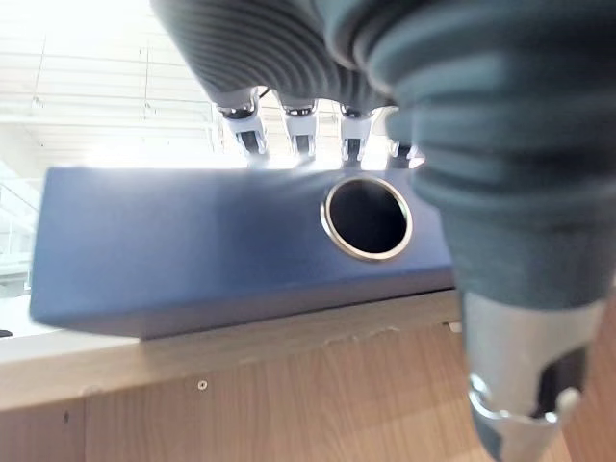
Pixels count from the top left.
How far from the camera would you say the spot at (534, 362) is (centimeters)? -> Around 6.2 centimeters
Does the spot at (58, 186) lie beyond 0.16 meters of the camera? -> No
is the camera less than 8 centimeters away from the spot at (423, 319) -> No
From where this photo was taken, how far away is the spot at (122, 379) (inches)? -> Around 4.8 inches
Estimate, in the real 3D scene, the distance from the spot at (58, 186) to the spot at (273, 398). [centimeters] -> Around 28.1 centimeters
